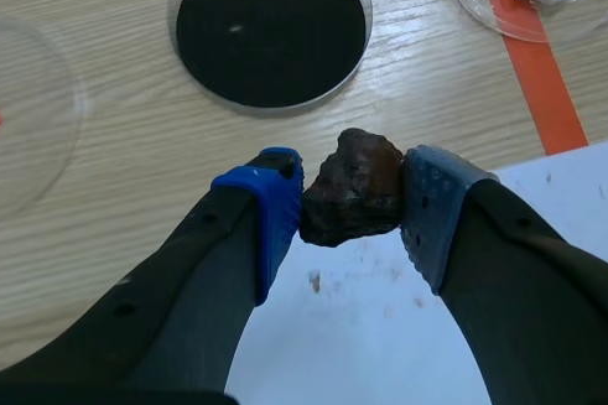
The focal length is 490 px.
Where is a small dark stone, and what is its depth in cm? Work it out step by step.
Position in the image: (354, 197)
Endpoints: (351, 129), (351, 238)
Apparent size = 238 - 129 = 109 px
Actual size ≈ 3.2 cm
Distance from the camera = focal length × actual size / apparent size = 490 × 3.2 / 109 = 14.4 cm
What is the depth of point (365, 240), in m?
0.202
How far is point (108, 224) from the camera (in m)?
0.202
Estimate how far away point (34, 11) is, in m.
0.222
